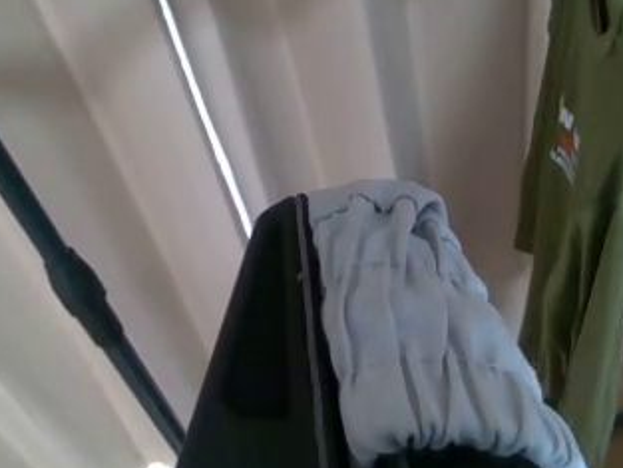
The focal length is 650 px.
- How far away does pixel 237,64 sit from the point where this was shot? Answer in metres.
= 0.648
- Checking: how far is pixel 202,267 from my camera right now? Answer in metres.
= 0.816
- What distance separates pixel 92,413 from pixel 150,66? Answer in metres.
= 0.548
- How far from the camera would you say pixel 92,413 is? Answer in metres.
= 0.927
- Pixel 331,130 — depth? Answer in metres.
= 0.744
